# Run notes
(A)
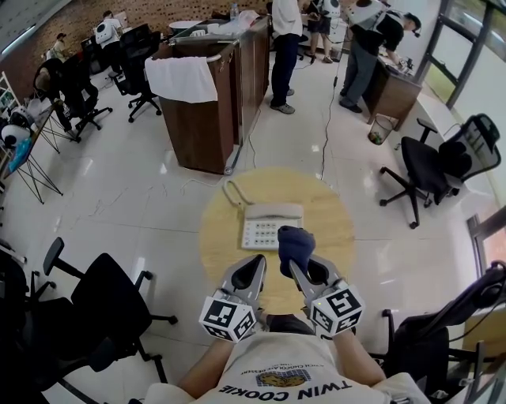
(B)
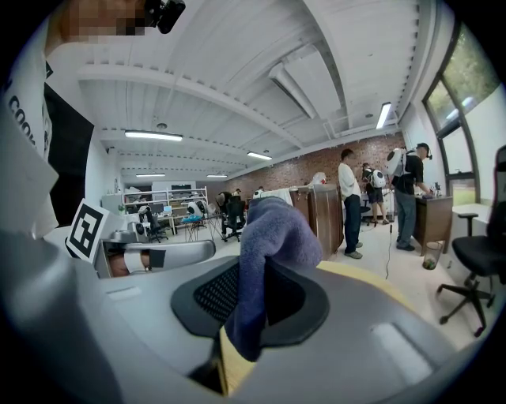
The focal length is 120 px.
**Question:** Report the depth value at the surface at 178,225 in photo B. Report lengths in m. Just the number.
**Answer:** 4.21

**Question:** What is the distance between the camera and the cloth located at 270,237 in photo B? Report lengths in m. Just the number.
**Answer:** 0.09

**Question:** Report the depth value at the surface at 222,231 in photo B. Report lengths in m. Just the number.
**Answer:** 3.12

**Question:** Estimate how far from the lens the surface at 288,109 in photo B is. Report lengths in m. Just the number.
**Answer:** 2.17

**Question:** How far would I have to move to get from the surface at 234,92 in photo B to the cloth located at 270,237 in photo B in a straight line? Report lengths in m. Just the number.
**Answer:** 2.38

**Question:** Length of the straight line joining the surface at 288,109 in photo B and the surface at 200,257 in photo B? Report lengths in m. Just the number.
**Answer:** 2.94

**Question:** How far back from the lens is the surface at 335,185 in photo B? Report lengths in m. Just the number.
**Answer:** 1.38

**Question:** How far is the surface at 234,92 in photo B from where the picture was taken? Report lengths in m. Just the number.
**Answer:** 1.61

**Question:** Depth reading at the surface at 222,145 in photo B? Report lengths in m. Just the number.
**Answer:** 3.43

